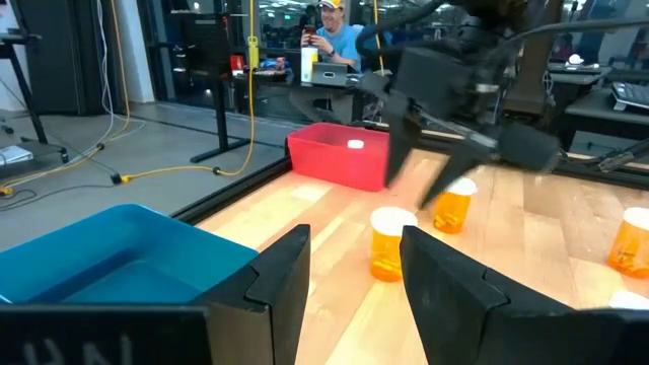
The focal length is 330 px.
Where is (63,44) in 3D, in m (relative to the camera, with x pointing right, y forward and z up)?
(-2.739, 3.366, 1.469)

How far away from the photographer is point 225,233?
410 millimetres

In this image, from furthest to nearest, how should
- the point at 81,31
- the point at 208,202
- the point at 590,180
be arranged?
1. the point at 81,31
2. the point at 590,180
3. the point at 208,202

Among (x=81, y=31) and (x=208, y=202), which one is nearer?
(x=208, y=202)

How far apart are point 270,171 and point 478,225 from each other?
338 mm

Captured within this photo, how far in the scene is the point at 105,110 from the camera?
3.809 m

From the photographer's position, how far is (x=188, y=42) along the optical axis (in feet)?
7.995

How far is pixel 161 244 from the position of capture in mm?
329

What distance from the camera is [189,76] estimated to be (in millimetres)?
2585

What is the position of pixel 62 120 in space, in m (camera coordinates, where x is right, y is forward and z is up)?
(-3.150, 3.855, 0.780)

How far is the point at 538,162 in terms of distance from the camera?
24.3cm

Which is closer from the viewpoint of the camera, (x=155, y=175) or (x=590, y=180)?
(x=590, y=180)

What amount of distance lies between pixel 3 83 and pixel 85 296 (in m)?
4.572

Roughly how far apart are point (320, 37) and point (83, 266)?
2251mm

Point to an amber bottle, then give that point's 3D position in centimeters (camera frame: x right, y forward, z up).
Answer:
[390, 243], at (6.1, 31.6, -5.6)

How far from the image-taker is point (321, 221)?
1.466 ft

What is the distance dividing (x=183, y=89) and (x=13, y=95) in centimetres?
168.2

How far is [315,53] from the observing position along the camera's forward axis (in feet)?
7.316
